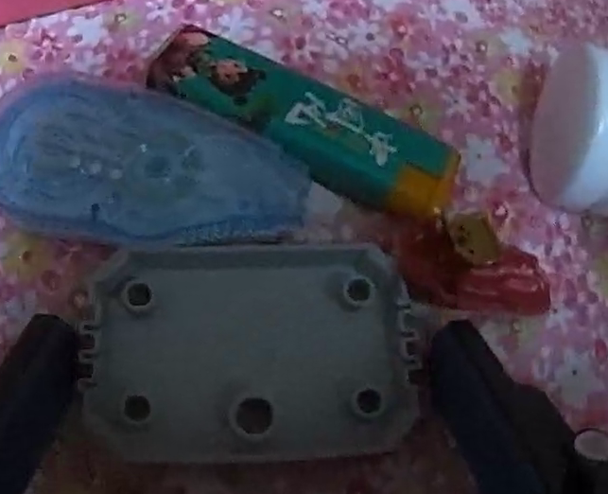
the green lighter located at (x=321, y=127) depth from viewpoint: 131 millimeters
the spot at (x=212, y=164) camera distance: 124 millimeters
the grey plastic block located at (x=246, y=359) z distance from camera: 113 millimeters
